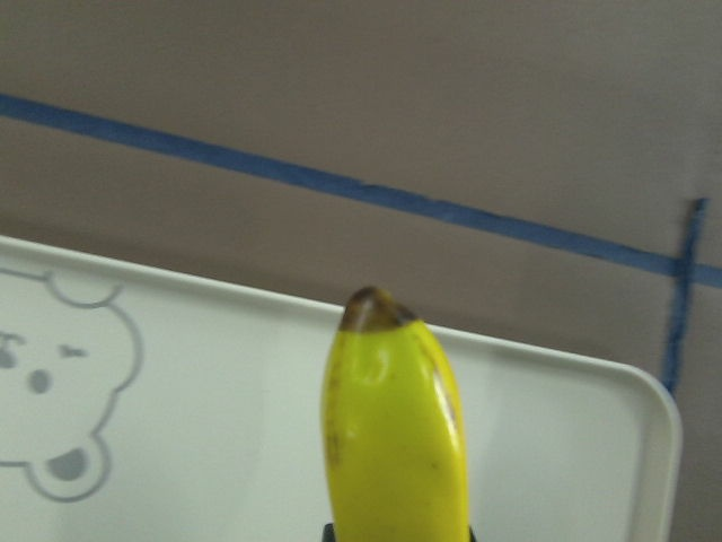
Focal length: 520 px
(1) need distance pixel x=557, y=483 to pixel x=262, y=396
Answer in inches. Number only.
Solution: 5.9
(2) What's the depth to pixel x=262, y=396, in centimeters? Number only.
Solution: 24.2
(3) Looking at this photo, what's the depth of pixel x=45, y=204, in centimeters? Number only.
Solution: 23.5
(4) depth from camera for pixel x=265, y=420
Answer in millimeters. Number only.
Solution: 241
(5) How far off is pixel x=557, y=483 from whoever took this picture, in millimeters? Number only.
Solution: 257
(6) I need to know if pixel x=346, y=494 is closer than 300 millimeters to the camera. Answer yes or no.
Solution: yes
